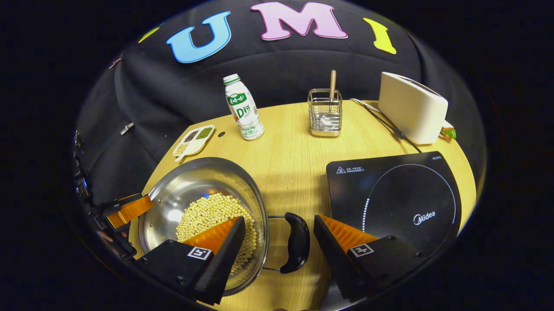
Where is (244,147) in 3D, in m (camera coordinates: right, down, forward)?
(-0.088, -0.037, 0.362)

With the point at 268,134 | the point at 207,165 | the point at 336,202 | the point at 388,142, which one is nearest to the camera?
the point at 336,202

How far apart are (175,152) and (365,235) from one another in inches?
22.29

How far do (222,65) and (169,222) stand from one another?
680mm

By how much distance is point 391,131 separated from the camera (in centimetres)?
28.5

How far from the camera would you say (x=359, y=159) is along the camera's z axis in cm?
18.9

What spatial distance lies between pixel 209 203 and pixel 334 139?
1.023ft

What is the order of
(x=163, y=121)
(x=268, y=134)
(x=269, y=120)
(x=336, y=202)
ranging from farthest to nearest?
(x=163, y=121)
(x=269, y=120)
(x=268, y=134)
(x=336, y=202)

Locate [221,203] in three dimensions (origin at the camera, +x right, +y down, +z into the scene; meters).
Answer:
(-0.099, 0.088, 0.221)

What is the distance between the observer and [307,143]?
31.9 cm

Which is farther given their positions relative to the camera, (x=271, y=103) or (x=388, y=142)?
(x=271, y=103)

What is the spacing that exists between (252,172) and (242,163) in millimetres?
46

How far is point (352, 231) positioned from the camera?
94 mm

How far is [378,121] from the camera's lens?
326 mm

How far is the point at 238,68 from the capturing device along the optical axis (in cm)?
46.6

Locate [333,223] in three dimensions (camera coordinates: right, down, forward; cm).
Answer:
(5.5, 7.1, 11.6)

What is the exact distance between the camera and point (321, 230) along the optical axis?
113 mm

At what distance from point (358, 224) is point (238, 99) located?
0.346 m

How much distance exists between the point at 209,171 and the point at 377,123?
0.453m

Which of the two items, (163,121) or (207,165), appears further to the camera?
(163,121)

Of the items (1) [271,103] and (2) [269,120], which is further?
(1) [271,103]

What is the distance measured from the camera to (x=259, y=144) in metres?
0.353

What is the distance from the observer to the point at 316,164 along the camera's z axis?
26.9 cm
